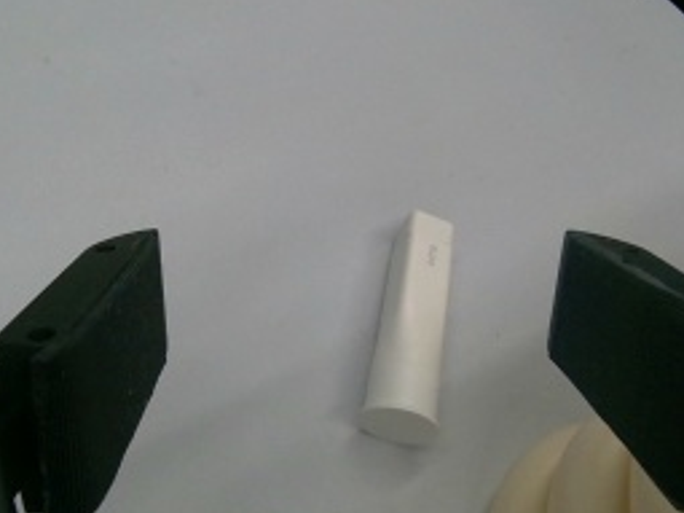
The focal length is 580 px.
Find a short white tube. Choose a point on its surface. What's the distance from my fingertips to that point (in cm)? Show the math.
Where the fingertips would meet: at (371, 302), depth ≈ 11.4 cm
Short white tube: at (403, 390), depth ≈ 18.7 cm
Forward = object depth - fingertip depth = 18.7 - 11.4 = 7.3 cm
Right of the fingertips ≈ 1.6 cm
Down from the fingertips ≈ 3.3 cm
Total distance = √(forward² + right² + down²) = √(7.3² + 1.6² + 3.3²) = 8.2 cm
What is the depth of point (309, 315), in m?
0.218
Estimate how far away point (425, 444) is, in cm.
20.4
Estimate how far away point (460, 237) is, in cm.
26.2
